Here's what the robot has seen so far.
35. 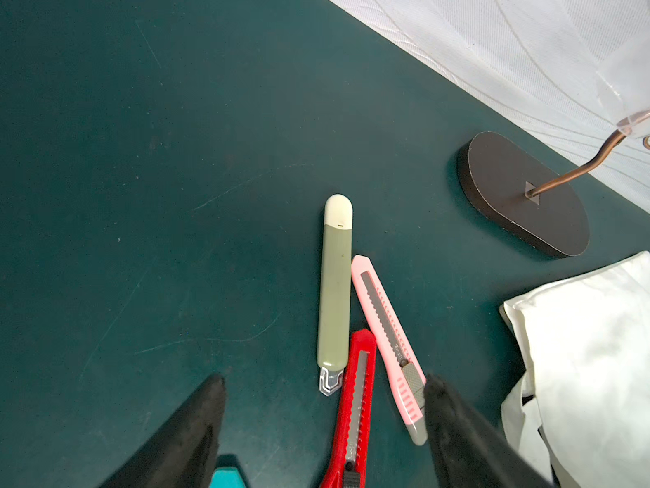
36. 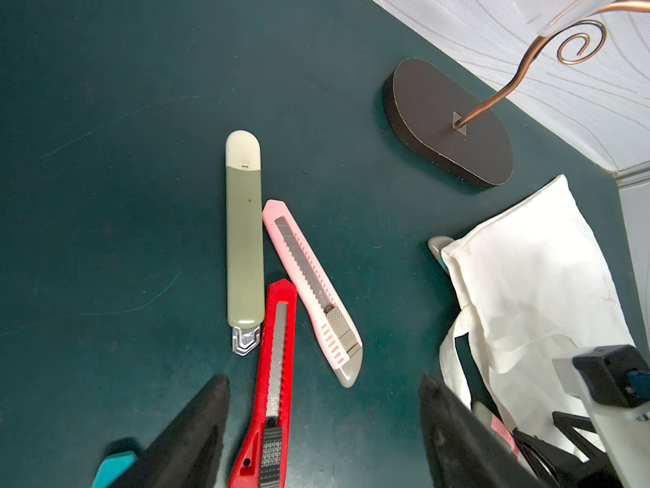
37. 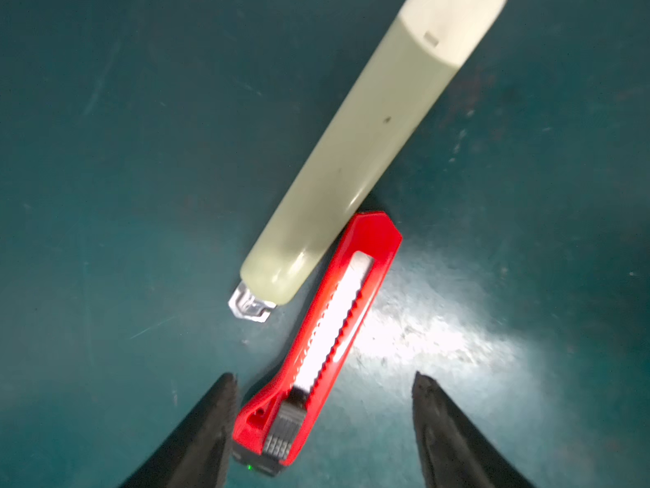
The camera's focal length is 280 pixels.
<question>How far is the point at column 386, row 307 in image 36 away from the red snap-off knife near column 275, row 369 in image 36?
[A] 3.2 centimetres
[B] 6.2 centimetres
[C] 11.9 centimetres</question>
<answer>C</answer>
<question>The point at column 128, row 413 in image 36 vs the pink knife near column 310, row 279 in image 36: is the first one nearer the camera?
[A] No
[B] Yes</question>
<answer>B</answer>
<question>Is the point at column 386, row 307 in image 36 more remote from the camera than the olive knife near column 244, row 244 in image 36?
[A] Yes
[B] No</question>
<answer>A</answer>
